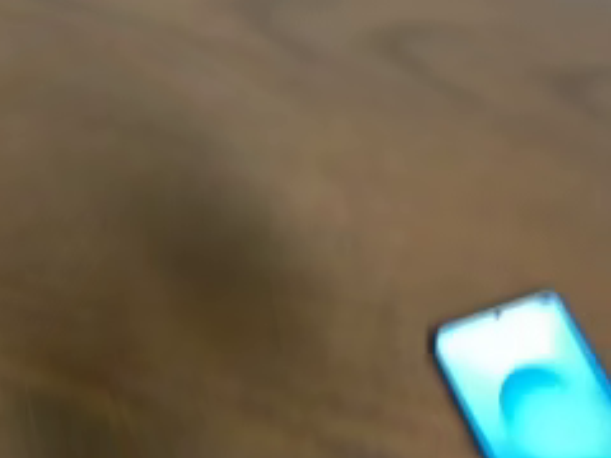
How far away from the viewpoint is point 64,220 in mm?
381

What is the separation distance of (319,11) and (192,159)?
13.9cm

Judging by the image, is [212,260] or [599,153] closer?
[212,260]

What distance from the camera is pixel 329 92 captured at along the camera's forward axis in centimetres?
45.9

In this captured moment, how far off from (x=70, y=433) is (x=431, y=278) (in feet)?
0.597

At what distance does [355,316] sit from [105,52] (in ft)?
0.641

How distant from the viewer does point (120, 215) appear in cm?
38.8

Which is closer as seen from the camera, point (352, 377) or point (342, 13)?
point (352, 377)

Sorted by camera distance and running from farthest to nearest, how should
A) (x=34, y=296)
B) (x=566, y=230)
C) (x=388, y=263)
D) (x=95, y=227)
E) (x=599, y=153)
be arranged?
(x=599, y=153) > (x=566, y=230) > (x=388, y=263) > (x=95, y=227) > (x=34, y=296)

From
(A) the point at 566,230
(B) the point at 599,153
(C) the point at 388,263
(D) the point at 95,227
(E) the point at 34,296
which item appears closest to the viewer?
(E) the point at 34,296

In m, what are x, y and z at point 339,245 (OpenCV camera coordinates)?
(0.016, 0.007, 0.407)

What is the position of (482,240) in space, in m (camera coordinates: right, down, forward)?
(0.090, 0.005, 0.428)

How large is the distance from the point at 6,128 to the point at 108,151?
0.167 ft

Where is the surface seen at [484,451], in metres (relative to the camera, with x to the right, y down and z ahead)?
(0.076, 0.094, 0.365)

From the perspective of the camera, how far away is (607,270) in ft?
1.426

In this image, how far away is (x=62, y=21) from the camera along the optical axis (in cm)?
44.3

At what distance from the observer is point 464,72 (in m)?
0.491

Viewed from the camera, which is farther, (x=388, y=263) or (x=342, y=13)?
(x=342, y=13)

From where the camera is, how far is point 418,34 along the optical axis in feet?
1.643

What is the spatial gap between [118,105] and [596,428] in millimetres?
275

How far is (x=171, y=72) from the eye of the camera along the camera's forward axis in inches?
17.39

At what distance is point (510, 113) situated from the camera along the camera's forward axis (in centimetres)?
48.1

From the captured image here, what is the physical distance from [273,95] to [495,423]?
0.663 ft
